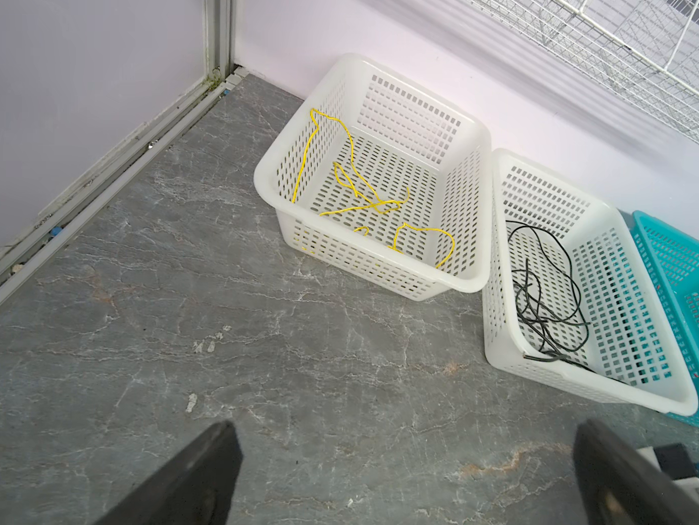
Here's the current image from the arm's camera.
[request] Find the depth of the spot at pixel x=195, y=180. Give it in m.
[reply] The spot at pixel x=195, y=180 sits about 0.452 m away.
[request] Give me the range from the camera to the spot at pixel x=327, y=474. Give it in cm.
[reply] Roughly 32.1 cm.
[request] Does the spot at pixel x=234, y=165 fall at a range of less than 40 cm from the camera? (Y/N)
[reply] N
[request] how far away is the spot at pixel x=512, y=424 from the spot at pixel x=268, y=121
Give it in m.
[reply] Around 0.527 m.
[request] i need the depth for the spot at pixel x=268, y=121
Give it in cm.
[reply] Roughly 55.1 cm from the viewpoint.
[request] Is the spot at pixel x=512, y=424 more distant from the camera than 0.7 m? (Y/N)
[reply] N
